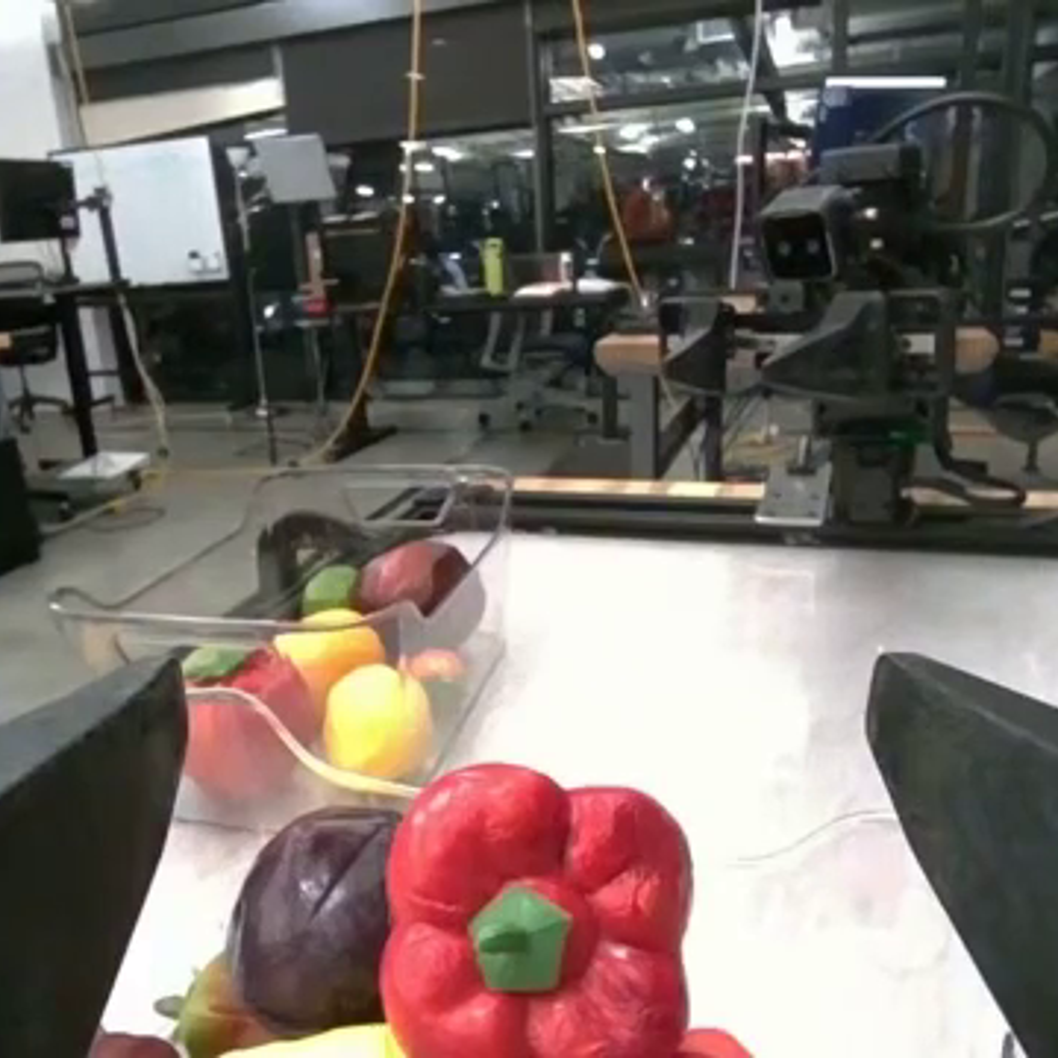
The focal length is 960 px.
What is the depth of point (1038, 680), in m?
0.498
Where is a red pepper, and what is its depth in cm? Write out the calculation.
Location: (539, 871)
Endpoints: (392, 911), (689, 911)
Apparent size = 689 - 392 = 297 px
Real size ≈ 6.4 cm
Depth = focal length × real size / apparent size = 960 × 6.4 / 297 = 20.7 cm
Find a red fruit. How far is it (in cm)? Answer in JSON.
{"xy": [239, 759], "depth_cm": 41.7}
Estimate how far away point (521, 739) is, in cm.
48.0
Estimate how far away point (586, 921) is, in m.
0.195
